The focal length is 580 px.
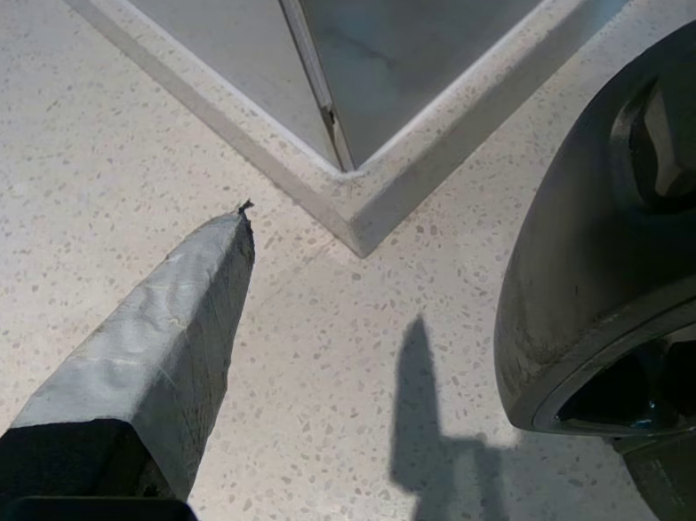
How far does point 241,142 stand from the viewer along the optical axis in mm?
313

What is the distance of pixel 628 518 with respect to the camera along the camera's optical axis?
225 mm

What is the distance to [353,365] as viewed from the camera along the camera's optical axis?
10.85 inches

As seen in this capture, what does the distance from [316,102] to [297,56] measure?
0.02 m

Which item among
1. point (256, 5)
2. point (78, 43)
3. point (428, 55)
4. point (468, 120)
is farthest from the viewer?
point (78, 43)

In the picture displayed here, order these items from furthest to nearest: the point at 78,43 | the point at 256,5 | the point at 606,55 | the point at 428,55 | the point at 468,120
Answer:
1. the point at 78,43
2. the point at 606,55
3. the point at 468,120
4. the point at 428,55
5. the point at 256,5

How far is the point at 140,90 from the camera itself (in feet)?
1.22

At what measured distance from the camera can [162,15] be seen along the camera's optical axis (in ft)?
1.00

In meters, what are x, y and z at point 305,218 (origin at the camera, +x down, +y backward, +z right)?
(-0.022, -0.313, -0.022)

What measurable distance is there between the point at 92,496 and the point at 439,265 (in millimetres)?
232

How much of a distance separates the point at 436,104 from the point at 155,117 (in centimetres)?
18.0

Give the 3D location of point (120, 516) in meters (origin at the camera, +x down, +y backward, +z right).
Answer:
(0.029, -0.067, -0.025)

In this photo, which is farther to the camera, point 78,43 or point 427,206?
point 78,43

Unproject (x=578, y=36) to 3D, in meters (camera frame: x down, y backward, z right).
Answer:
(-0.129, -0.314, 0.132)

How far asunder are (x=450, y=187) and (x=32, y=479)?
0.26m

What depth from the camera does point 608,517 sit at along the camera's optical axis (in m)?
0.23

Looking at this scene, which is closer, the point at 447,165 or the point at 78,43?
the point at 447,165

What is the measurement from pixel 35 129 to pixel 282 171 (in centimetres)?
17.9

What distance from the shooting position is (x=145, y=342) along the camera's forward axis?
0.09 m

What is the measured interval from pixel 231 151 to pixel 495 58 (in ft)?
0.52

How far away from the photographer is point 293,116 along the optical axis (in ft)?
0.85

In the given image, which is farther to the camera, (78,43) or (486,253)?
(78,43)

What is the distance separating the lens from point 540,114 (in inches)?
12.36
